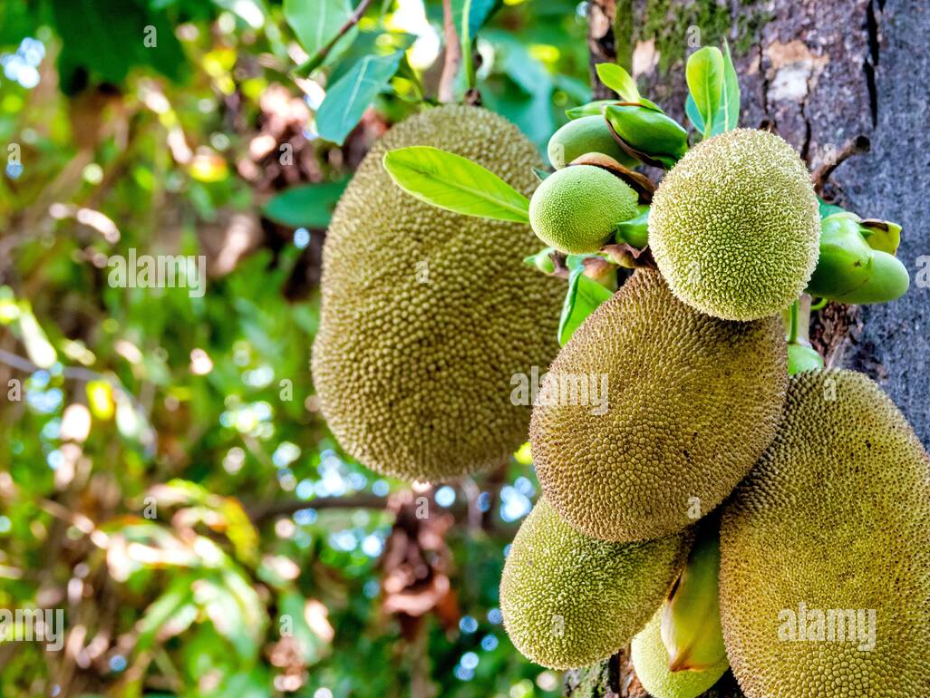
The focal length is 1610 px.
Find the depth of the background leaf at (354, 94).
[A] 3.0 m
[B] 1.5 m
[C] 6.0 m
[B] 1.5 m
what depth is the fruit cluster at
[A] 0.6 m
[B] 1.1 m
[B] 1.1 m
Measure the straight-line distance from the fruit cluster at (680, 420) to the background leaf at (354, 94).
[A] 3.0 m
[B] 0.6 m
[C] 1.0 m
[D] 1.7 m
[B] 0.6 m
